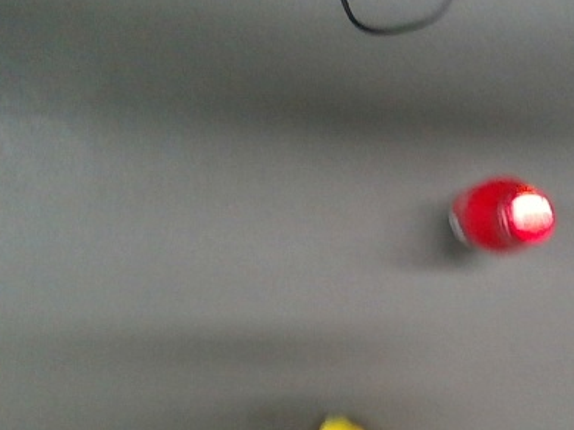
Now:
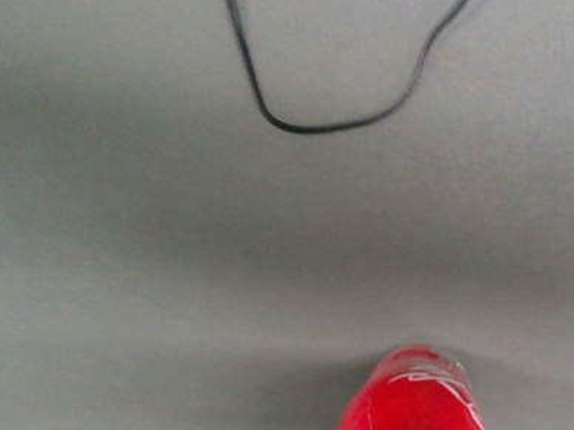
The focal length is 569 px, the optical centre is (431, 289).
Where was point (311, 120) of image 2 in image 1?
[382, 22]
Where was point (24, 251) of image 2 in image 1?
[197, 125]
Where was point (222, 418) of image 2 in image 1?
[341, 229]
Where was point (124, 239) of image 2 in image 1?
[264, 113]
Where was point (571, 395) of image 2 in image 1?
[562, 201]
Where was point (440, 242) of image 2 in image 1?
[474, 104]
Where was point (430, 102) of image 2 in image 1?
[462, 7]
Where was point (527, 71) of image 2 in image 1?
out of view
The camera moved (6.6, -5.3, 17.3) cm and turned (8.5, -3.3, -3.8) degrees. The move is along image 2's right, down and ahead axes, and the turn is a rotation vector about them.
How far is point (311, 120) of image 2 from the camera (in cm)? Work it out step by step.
Match in image 1: (382, 22)
Lens distortion: small
Corrected for the turn = (382, 22) rotated by (-8.5, 3.3, 3.8) degrees = (431, 118)
Shift in x = 431 - 311 = 120 px
Pixels from centre = 431 - 431 = 0 px
Depth = (focal length * move right - pixels from centre * move ahead) / shift = (569 * 6.6 - 0 * 17.3) / 120 = (3755.4 - 0) / 120 = 3755.4 / 120 = 31.3 cm
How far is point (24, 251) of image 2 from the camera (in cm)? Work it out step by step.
Match in image 1: (197, 125)
Lens distortion: too large to triangulate
Depth by eye: about 30.2 cm
